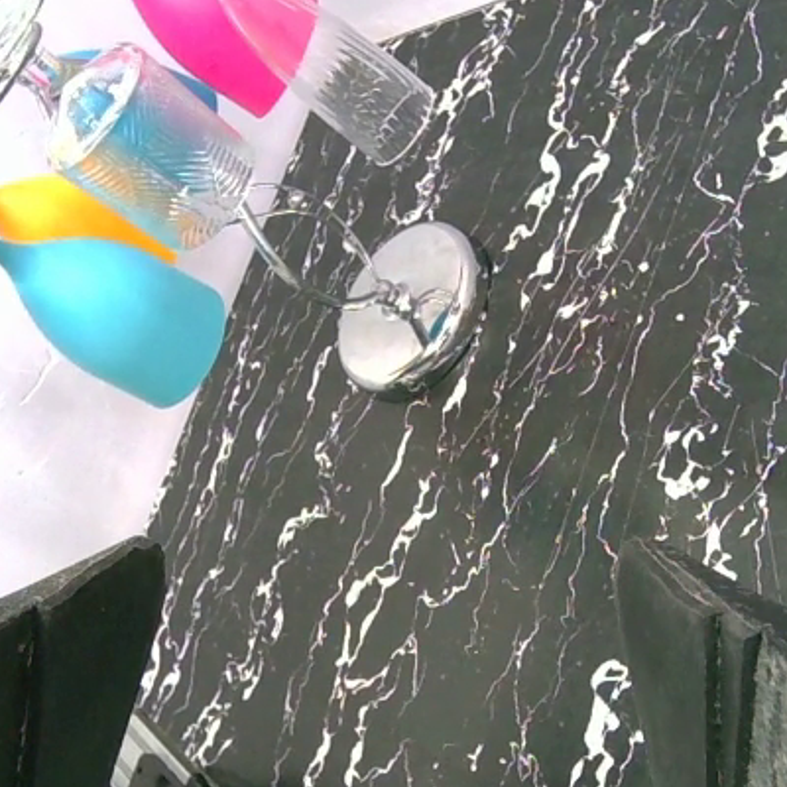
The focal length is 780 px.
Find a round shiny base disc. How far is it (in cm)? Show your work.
Location: (431, 260)
Edges: (371, 393), (457, 231)
Apparent size = sqrt((457 - 371)^2 + (393 - 231)^2) = 183 px
Real size: about 13.7 cm
Depth = focal length * real size / apparent size = 780 * 13.7 / 183 = 58.4 cm
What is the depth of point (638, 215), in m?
0.494
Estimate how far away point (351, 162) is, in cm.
76.0
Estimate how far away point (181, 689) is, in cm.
67.9
